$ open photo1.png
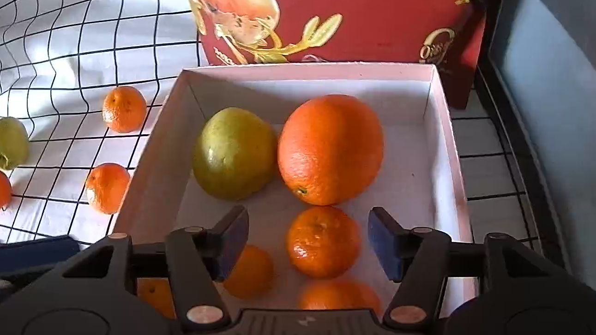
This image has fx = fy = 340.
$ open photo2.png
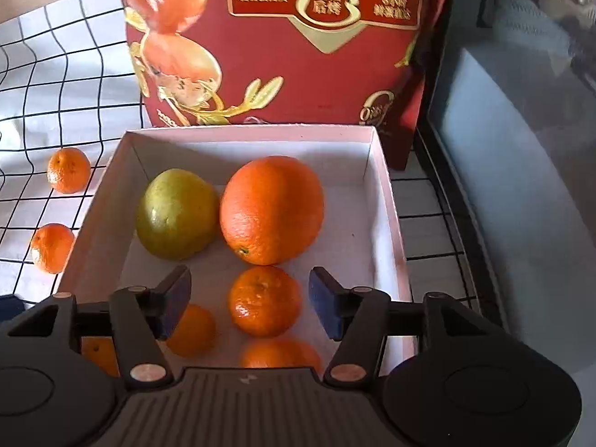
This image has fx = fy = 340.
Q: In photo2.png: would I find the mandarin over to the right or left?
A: left
